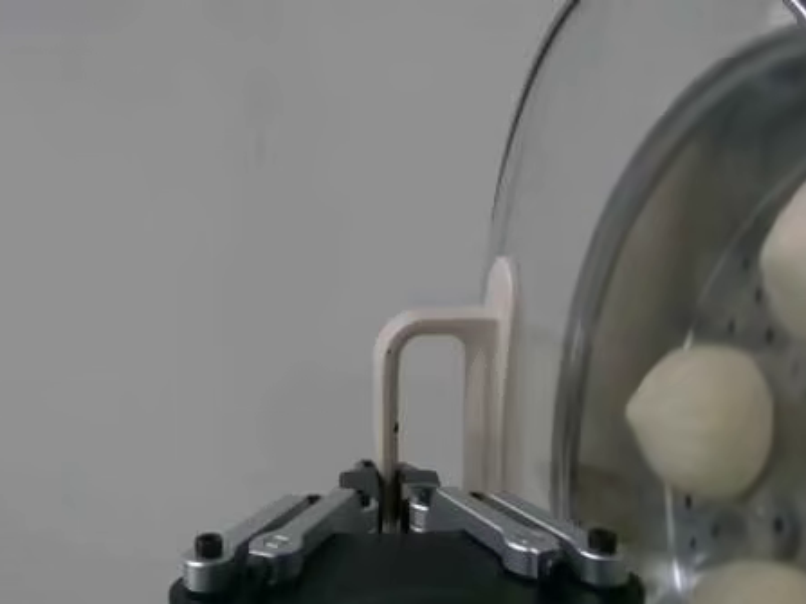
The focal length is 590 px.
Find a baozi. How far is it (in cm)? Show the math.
Pixel: (702, 413)
Opposite edges: (699, 345), (699, 498)
Span in pixels = 498 - 345 = 153 px
Real span ~ 7.6 cm
Distance from the camera = focal length * real span / span in pixels = 590 * 7.6 / 153 = 29.3 cm
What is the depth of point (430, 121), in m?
0.486
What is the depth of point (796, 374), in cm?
26.3
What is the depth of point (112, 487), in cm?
54.3
